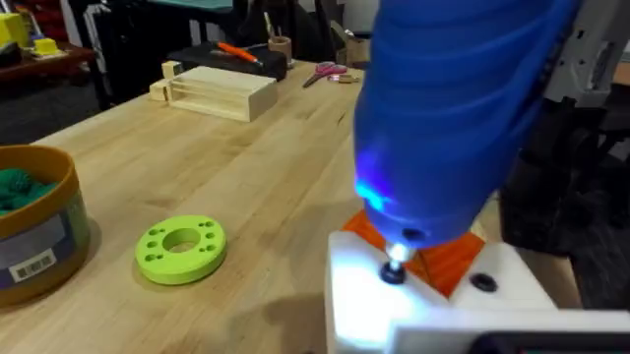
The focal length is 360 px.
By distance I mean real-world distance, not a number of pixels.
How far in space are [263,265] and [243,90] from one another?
394mm

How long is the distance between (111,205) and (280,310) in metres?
0.265

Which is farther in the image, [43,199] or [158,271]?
[158,271]

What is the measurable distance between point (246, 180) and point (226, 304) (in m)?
0.207

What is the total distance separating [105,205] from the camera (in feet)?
1.464

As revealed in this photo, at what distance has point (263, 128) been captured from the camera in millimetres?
646

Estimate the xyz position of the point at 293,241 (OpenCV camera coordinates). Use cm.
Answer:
(-2.1, 6.8, 40.5)

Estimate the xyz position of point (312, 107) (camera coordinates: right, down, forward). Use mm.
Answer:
(1, -150, 735)

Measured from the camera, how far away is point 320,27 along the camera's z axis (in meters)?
1.734

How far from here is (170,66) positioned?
749 mm

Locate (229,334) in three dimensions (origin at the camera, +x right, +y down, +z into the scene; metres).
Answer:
(-0.070, 0.132, 0.306)

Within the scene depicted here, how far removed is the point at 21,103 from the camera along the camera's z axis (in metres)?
2.727

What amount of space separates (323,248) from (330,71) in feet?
2.087

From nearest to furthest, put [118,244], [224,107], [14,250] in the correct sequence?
[14,250]
[118,244]
[224,107]

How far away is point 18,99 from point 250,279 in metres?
3.367

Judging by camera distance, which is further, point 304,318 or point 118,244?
point 118,244

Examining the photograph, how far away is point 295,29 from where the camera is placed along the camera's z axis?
1700mm

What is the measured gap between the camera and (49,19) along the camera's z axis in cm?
314.8

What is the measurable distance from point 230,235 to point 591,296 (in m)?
1.432

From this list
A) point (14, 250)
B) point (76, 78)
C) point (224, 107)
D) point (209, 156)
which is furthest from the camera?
point (76, 78)

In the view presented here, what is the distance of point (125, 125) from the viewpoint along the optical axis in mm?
638

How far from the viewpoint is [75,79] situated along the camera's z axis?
10.588ft
